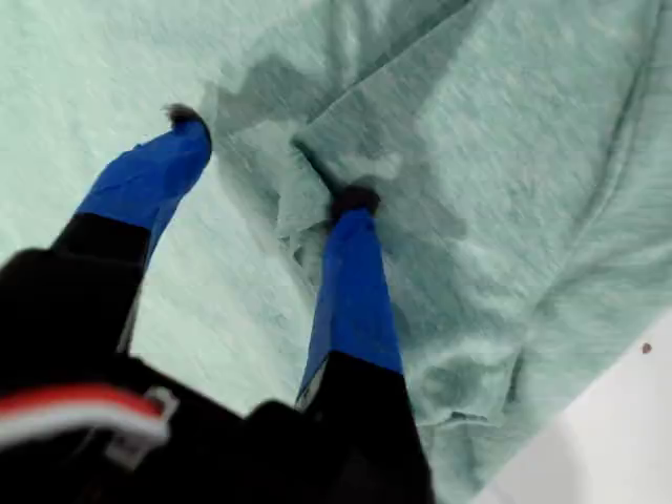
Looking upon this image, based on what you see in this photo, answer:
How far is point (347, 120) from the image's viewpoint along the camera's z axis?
0.451ft
